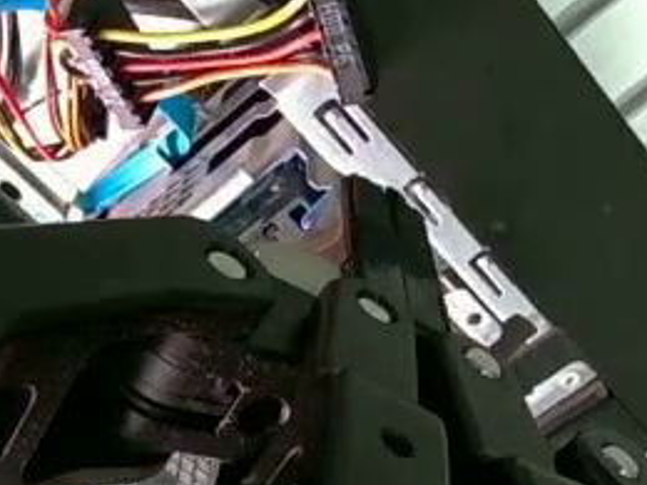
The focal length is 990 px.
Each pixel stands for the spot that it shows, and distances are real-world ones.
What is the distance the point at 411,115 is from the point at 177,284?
9.3 centimetres

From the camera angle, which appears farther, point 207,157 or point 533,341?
point 207,157

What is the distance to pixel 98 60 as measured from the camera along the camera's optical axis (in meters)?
0.181

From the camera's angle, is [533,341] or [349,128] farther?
[533,341]

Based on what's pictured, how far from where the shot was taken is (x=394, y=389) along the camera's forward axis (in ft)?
0.353

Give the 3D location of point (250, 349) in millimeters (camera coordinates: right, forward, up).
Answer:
(-8, 112, -12)

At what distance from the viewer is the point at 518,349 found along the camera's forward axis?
0.220 meters

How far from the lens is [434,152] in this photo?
193 mm

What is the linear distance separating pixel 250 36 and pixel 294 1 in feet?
0.035

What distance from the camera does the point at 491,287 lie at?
0.211m

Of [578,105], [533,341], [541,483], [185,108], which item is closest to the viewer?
[541,483]

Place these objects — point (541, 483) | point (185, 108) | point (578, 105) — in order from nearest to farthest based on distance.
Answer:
point (541, 483) < point (578, 105) < point (185, 108)

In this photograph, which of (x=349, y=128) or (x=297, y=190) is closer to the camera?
(x=349, y=128)

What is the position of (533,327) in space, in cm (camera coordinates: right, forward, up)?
(4.6, 21.9, -1.9)

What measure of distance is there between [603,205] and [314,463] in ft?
0.417

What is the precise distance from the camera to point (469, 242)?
20.6 centimetres

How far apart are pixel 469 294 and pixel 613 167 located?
0.045 meters

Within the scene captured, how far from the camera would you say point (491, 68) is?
186 mm

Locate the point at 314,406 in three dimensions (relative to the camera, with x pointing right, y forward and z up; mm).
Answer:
(-1, 97, -16)

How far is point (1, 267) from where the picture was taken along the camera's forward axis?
0.094 metres

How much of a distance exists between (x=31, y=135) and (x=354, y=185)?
17.8 cm

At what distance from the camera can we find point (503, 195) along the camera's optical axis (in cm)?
19.7

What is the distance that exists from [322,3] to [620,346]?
0.330 feet
